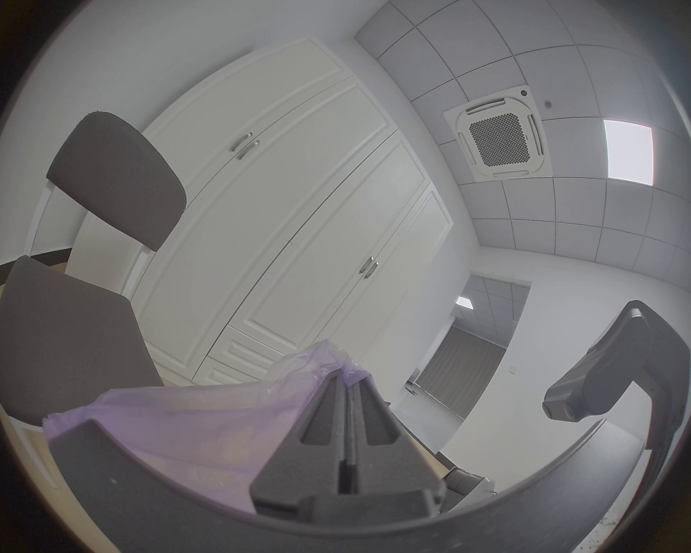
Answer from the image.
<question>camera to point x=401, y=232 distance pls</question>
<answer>1.035 m.</answer>
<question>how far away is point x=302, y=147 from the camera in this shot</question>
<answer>0.689 m.</answer>
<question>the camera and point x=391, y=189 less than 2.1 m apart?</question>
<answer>Yes.</answer>
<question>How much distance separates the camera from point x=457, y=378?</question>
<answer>5.457 m.</answer>
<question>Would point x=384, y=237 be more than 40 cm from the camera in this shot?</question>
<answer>Yes.</answer>
